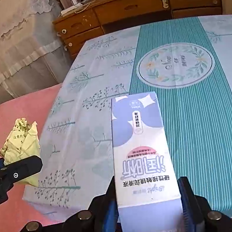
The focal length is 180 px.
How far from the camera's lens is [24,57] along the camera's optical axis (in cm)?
135.9

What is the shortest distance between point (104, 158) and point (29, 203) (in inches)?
9.11

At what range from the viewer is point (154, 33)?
0.586 metres

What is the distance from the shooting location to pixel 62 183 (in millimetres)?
344

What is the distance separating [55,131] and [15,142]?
29.0 centimetres

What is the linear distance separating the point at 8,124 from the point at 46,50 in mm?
706

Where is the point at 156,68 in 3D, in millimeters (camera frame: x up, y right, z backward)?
(125, 101, -452)

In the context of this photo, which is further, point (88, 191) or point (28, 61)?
point (28, 61)

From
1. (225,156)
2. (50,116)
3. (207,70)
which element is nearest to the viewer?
(225,156)

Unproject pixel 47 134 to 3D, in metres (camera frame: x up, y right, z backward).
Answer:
(-0.045, -0.186, -0.462)

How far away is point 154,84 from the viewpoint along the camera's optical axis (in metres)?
0.416

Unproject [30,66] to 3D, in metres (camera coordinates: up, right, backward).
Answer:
(0.441, -0.765, -1.427)

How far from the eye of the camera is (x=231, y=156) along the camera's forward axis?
0.247m

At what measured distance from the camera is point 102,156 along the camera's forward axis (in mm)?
347

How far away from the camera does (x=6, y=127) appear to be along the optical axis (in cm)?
86.9

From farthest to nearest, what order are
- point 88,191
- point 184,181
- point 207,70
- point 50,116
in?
point 50,116 > point 207,70 > point 88,191 > point 184,181

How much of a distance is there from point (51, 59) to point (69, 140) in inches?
46.37

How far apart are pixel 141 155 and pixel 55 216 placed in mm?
381

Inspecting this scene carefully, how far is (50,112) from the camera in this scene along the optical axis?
519 mm

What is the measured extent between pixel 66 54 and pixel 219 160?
150.1cm

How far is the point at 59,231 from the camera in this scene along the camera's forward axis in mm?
69

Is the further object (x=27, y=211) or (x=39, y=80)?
(x=39, y=80)
